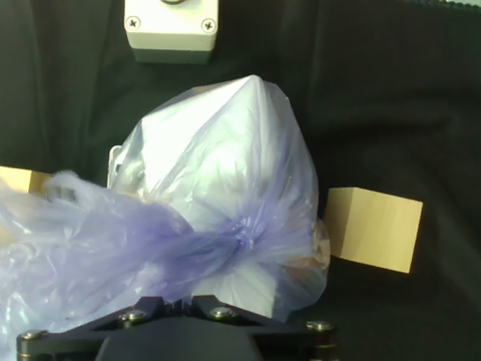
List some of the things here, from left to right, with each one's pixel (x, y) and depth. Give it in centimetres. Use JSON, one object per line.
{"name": "white control box", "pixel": [157, 31], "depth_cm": 35.1}
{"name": "wooden block", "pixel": [363, 226], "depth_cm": 36.9}

